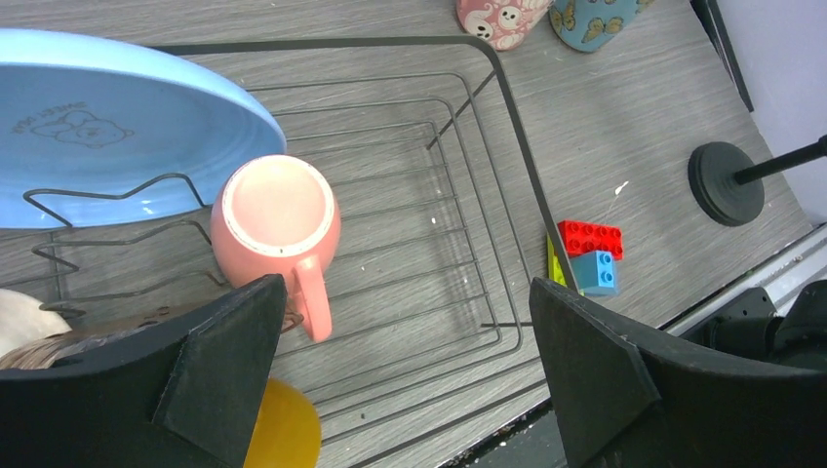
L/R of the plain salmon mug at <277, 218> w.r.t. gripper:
left
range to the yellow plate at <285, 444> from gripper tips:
129 mm
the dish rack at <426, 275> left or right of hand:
right
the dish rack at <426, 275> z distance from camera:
375 mm
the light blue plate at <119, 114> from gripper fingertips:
184 mm
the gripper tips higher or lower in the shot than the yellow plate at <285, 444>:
higher
